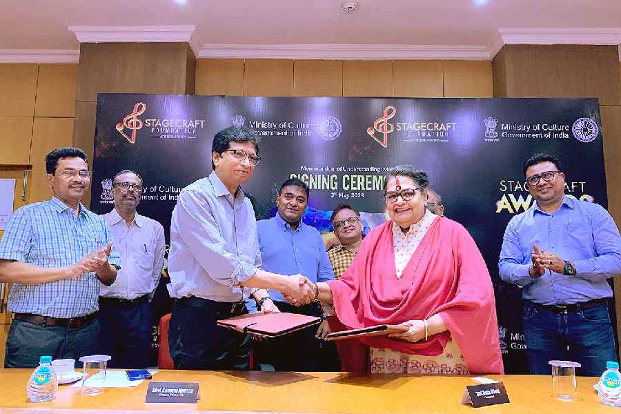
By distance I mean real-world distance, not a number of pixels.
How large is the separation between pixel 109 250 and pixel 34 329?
0.59 m

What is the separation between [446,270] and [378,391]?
671mm

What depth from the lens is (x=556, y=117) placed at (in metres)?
3.76

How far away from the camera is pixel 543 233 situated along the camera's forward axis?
138 inches

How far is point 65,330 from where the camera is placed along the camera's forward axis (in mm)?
2762

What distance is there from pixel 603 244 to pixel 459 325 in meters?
1.93

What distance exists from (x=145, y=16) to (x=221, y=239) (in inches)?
114

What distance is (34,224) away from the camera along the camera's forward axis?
9.13 feet

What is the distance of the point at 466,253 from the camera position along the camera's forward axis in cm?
221

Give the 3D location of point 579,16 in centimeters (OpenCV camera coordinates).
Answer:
(230, -163, 409)

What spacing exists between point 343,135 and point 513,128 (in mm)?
1342

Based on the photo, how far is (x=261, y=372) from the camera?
2.12 meters

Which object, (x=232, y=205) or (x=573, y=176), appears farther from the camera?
(x=573, y=176)

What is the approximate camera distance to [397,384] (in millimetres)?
1912

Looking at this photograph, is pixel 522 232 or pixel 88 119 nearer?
pixel 522 232

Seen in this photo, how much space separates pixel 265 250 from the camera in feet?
12.0

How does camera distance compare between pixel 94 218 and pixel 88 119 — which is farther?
pixel 88 119

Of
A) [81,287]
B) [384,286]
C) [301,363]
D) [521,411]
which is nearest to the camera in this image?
[521,411]

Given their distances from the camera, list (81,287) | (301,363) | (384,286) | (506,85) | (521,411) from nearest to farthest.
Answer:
(521,411) → (384,286) → (81,287) → (301,363) → (506,85)

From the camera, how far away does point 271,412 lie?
1509 millimetres

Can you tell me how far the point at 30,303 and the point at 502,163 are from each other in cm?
340

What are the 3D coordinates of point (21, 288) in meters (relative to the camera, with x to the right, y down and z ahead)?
(-1.67, 0.47, 2.76)

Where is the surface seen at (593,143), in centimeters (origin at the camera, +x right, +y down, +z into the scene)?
(220, -49, 372)
